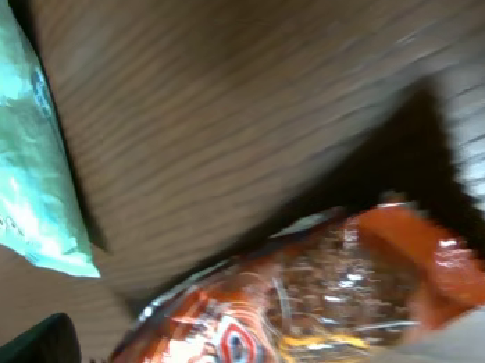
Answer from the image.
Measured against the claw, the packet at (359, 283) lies right.
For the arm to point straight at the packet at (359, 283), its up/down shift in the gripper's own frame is 0.4 cm up.
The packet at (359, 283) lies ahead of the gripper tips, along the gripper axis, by 1.5 cm.
